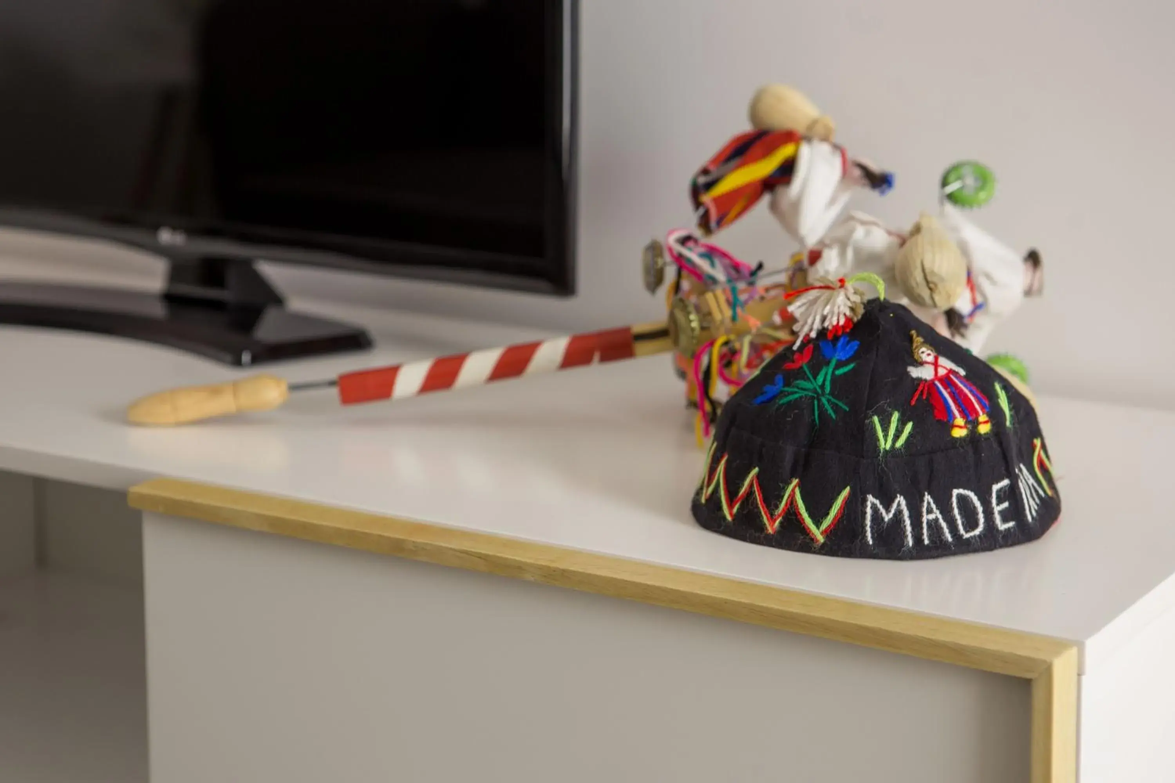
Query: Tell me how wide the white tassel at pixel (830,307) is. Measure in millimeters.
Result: about 29 millimeters
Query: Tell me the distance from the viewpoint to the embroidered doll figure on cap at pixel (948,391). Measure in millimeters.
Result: about 1036 millimeters
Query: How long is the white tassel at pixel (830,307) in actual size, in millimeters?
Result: about 46 millimeters
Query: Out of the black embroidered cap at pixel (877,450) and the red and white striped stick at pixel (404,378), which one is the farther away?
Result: the red and white striped stick
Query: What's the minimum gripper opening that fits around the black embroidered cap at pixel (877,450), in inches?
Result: about 6.2 inches
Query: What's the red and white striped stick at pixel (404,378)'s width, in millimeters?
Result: about 19 millimeters
